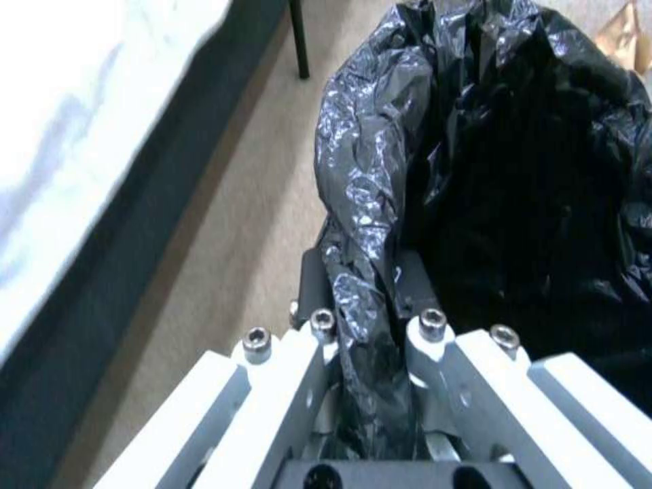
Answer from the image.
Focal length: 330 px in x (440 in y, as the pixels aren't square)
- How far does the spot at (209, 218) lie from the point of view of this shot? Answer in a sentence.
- The spot at (209, 218) lies at roughly 65.2 cm from the camera.
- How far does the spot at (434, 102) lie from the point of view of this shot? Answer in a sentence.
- The spot at (434, 102) lies at roughly 13.6 cm from the camera.
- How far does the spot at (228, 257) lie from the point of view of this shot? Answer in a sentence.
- The spot at (228, 257) lies at roughly 61.0 cm from the camera.
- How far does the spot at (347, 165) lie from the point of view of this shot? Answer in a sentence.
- The spot at (347, 165) lies at roughly 11.2 cm from the camera.
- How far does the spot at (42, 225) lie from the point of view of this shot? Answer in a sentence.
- The spot at (42, 225) lies at roughly 21.0 cm from the camera.
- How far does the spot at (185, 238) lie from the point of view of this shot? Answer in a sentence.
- The spot at (185, 238) lies at roughly 64.4 cm from the camera.
